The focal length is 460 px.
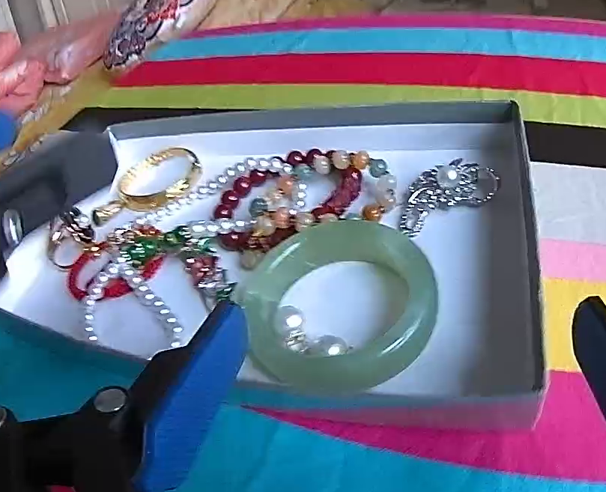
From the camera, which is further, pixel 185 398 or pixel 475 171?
pixel 475 171

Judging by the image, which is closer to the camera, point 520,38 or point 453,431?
point 453,431

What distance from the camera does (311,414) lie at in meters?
0.162

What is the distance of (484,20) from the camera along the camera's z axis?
40.2cm

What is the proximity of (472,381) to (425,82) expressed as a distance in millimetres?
248

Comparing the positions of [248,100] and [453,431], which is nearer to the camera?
[453,431]

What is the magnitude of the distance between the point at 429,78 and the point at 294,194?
165mm

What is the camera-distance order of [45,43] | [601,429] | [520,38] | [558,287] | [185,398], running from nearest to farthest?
[185,398]
[601,429]
[558,287]
[520,38]
[45,43]

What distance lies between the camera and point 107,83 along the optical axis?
1.052 m

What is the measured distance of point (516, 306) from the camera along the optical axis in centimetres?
16.9

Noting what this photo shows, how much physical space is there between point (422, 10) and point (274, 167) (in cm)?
80.5

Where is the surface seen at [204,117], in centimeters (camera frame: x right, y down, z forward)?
(-6.9, -8.3, 29.8)

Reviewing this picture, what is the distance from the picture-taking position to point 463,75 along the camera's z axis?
1.062 ft

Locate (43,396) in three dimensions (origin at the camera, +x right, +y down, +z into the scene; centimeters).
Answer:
(-13.6, 7.9, 20.1)

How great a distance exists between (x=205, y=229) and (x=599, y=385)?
0.615 ft

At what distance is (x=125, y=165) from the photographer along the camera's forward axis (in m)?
0.333

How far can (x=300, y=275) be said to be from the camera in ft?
0.688

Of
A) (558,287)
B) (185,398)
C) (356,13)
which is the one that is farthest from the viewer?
(356,13)

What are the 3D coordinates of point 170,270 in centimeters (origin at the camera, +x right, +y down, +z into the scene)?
(-7.1, 1.4, 24.0)

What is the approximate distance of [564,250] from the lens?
18.5 cm

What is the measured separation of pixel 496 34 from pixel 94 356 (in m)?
0.411

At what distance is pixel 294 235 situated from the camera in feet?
0.671
